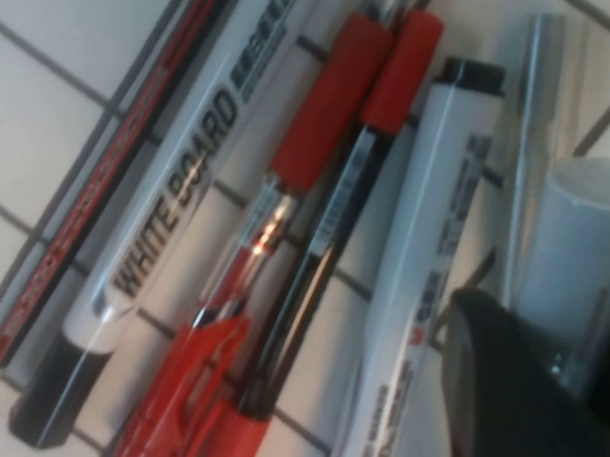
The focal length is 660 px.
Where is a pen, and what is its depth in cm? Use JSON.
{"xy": [464, 99], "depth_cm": 14.0}
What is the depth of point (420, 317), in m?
0.15
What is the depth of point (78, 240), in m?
0.17
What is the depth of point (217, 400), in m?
0.17
